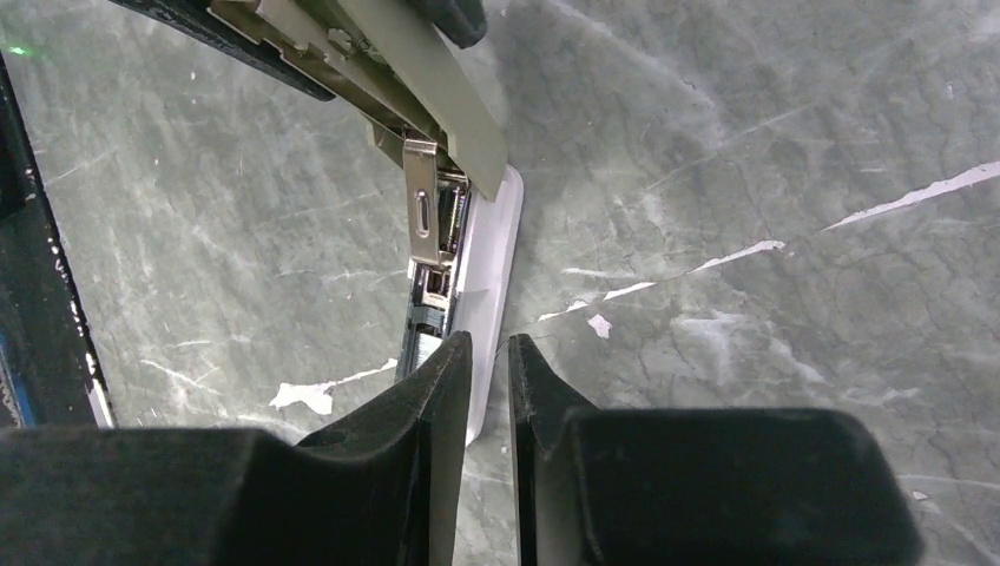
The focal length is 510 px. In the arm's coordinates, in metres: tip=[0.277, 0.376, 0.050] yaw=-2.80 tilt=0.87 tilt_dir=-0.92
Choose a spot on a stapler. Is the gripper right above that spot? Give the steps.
Stapler: at (359, 52)
Where the gripper would land: (529, 327)
Offset right in the picture ≈ -0.013 m
Offset up in the picture ≈ 0.069 m
Picture right, in the arm's axes = (cos(yaw), sin(yaw)) = (cos(-2.80), sin(-2.80)) = (-0.942, -0.335)
Picture up, in the arm's axes = (-sin(yaw), cos(yaw)) = (0.335, -0.942)
Move = offset right × picture right + offset up × picture up = -0.013 × (-0.942, -0.335) + 0.069 × (0.335, -0.942) = (0.035, -0.061) m
New position = tip + move = (0.277, 0.376) + (0.035, -0.061) = (0.312, 0.315) m
Distance to move = √(0.035² + (-0.061)²) = 0.070 m
Lined up (within 0.02 m)? 0.070 ≥ 0.02, so no
